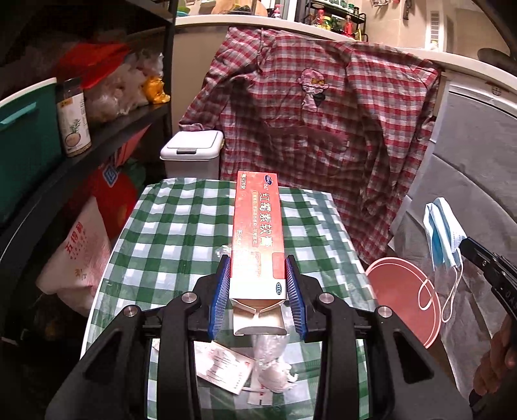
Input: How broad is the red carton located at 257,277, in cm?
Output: 3.2 cm.
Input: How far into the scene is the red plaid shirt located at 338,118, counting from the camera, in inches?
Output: 22.8 in.
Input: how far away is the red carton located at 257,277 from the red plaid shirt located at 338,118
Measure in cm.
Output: 64.1 cm.
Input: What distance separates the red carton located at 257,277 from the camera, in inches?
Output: 4.4 in.
